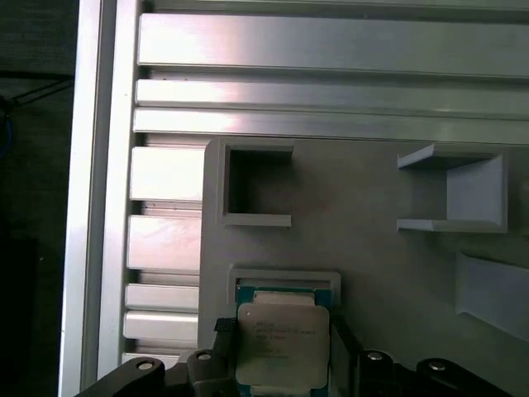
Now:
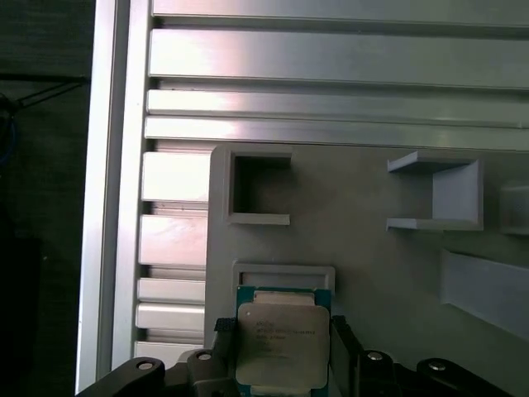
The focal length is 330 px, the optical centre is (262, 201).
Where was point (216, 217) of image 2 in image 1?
[210, 218]
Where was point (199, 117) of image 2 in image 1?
[192, 109]
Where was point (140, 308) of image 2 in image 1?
[128, 316]
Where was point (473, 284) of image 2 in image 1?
[494, 292]
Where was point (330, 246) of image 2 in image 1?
[335, 250]
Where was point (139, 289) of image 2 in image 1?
[127, 295]
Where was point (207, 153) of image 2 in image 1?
[201, 148]
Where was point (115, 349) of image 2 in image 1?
[101, 360]
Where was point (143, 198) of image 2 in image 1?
[132, 197]
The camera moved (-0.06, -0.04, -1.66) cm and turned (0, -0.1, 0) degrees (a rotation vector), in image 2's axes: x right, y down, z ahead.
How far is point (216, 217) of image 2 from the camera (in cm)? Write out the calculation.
Match in image 1: (210, 218)
Lens distortion: small
Without the rotation = (210, 218) rotated by (0, 0.1, 0) degrees = (211, 218)
Parallax in x = 211 - 216 = -5 px, too small to triangulate
Estimated depth ≈ 19.9 cm
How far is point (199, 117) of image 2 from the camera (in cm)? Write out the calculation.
Match in image 1: (192, 109)
Lens distortion: small
Without the rotation = (192, 109) rotated by (0, 0.1, 0) degrees = (193, 109)
Parallax in y = 109 - 117 = -8 px, too small to triangulate
Estimated depth ≈ 20.8 cm
